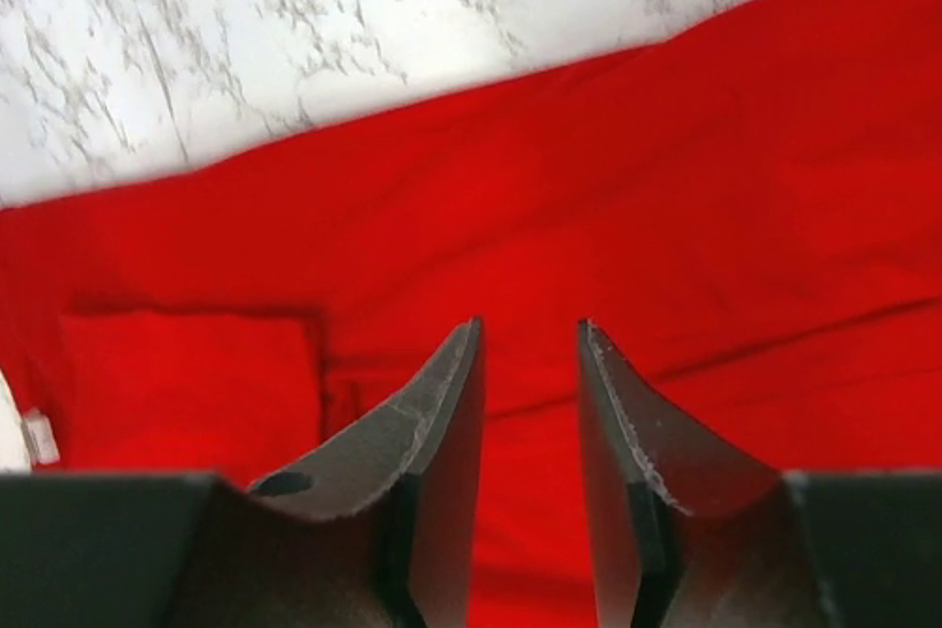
Input: Please estimate how far the red cloth at <843, 209> lies ahead of the gripper tips along its pointing axis.
a: 5.9 cm
b: 8.9 cm
c: 13.5 cm
d: 3.9 cm
Output: b
Input: What's the approach distance from the fingertips to the small white label?
a: 10.3 cm
b: 17.2 cm
Output: a
Input: Tell me the sideways offset of the small white label relative to the end effector.
a: left 27.6 cm
b: right 27.6 cm
Output: a
Input: Give the horizontal offset in the image from the fingertips to the red cloth at <843, 209>.
a: left 10.8 cm
b: right 10.8 cm
Output: b
